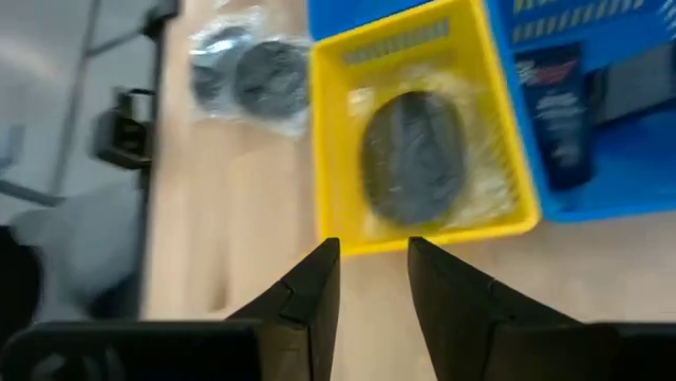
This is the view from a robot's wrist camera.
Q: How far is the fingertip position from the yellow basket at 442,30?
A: 0.182 m
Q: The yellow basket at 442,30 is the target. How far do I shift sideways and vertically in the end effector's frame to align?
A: right 0.057 m / up 0.077 m
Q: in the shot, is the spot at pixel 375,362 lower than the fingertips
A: yes
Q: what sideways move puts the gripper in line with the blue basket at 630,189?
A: right 0.155 m
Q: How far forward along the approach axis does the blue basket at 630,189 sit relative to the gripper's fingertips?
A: 0.086 m
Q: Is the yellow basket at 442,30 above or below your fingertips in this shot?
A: above
